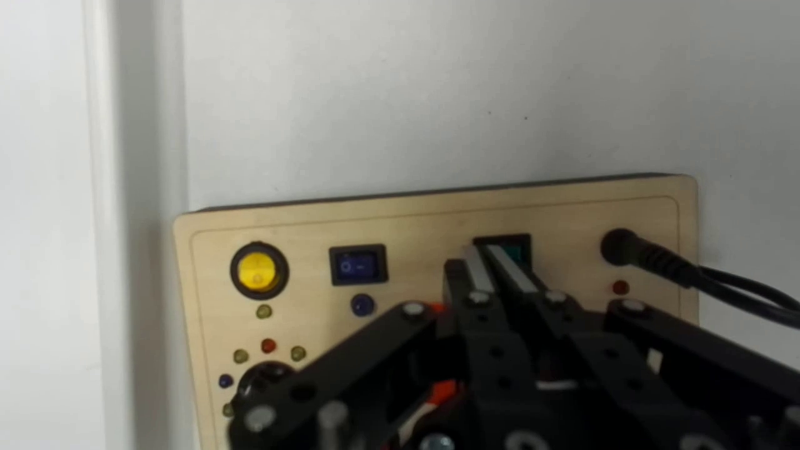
If you had to point to where the red disc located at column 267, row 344 is, would you point right or left of centre?

left

Which way should the gripper drift, left or right, to bump into the red disc?

left

